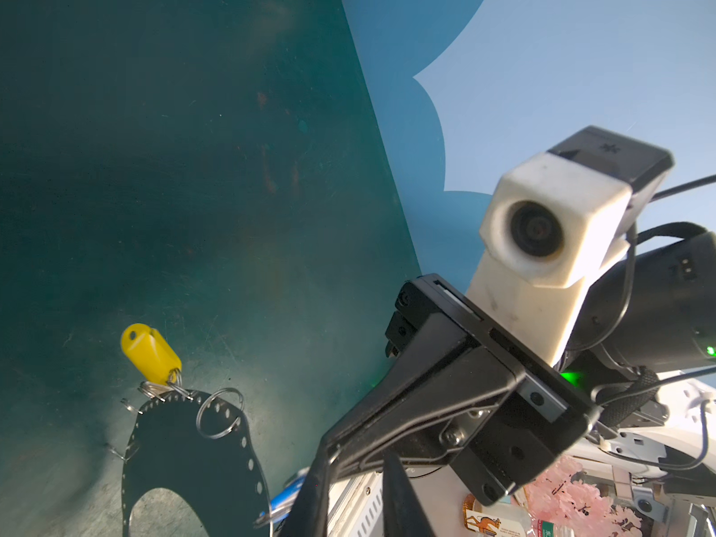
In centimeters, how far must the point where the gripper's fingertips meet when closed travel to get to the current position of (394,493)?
2.2

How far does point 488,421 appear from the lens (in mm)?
138

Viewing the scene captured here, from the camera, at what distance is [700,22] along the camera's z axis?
1.430 feet

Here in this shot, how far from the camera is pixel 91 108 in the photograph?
0.250m

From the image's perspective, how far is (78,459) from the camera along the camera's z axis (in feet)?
0.642

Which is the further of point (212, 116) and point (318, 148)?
point (318, 148)

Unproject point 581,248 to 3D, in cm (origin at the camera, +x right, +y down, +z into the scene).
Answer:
(6.6, -0.5, 9.0)

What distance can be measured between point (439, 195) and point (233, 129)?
44.7 cm

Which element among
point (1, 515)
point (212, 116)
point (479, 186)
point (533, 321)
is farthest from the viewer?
point (479, 186)

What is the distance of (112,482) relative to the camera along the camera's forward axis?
20.6cm

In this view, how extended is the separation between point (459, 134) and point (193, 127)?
486 mm

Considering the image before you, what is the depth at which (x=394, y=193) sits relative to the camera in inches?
25.23

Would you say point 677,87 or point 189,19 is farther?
point 677,87

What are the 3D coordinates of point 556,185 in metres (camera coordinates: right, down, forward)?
(0.059, -0.022, 0.092)

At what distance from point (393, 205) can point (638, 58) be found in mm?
404

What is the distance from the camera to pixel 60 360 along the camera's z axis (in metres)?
0.201

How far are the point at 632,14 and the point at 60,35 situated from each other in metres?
0.670

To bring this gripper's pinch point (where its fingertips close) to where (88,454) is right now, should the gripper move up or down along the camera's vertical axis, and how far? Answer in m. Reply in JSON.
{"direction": "down", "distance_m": 0.064}

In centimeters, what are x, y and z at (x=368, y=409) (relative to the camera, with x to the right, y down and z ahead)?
(0.4, 5.2, 11.3)

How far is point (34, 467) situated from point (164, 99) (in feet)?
0.960

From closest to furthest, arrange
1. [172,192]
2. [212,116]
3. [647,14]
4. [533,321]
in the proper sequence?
[533,321] < [172,192] < [212,116] < [647,14]

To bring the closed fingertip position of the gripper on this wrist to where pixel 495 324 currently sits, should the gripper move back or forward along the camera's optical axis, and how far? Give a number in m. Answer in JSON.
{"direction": "forward", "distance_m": 0.056}

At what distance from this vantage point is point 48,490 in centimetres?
18.1

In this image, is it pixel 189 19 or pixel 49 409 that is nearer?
pixel 49 409

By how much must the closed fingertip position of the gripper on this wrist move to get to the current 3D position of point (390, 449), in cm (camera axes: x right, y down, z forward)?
(1.5, 0.8, 2.5)

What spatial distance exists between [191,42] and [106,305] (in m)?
0.267

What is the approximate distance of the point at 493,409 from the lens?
0.405 ft
